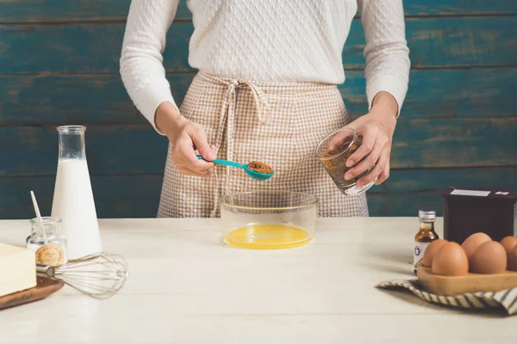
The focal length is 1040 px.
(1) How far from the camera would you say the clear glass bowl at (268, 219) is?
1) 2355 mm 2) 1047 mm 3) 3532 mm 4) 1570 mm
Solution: 4
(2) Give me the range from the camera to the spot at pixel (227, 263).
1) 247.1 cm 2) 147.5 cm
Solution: 2
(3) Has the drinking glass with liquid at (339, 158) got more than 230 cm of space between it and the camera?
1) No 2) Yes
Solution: 1
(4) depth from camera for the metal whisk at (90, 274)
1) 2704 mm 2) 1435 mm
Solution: 2
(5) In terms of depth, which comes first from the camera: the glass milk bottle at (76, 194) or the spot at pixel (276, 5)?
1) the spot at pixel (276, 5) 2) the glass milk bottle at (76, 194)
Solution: 2
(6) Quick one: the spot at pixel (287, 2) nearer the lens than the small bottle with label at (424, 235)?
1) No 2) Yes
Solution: 1
